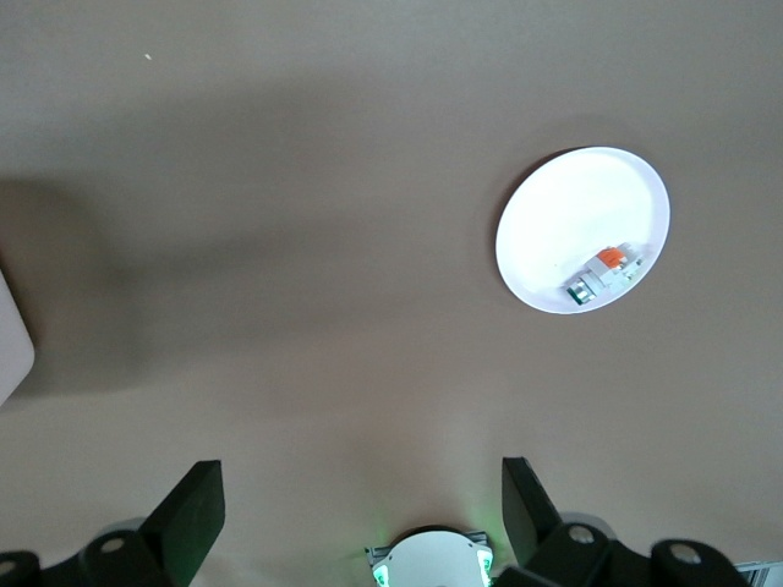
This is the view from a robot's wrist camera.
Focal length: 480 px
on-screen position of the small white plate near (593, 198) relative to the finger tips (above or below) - above
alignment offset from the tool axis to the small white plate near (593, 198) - right by 9 inches / up by 5 inches
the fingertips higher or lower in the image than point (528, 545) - higher
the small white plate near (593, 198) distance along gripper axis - 13 inches
